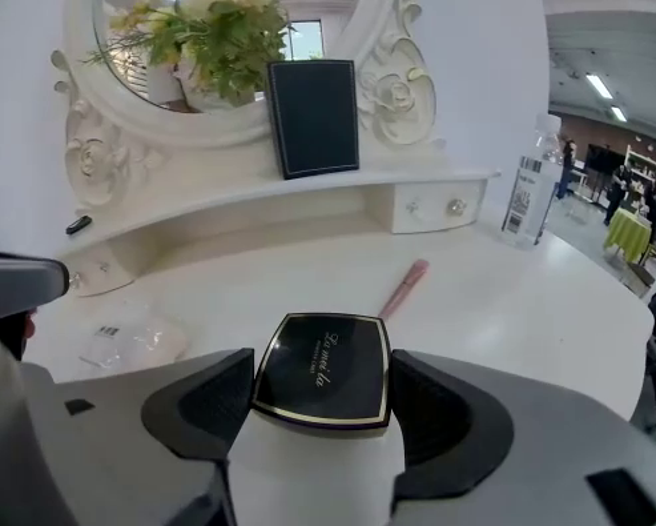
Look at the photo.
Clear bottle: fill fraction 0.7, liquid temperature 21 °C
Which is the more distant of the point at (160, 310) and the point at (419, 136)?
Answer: The point at (419, 136)
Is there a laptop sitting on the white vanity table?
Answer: No, there isn't
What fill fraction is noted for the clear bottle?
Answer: 0.7
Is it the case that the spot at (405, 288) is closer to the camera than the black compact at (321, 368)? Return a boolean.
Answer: False
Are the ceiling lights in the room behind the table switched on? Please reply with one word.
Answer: Yes
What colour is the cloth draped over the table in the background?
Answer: Yellowish green
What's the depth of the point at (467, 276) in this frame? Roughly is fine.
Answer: 19 centimetres
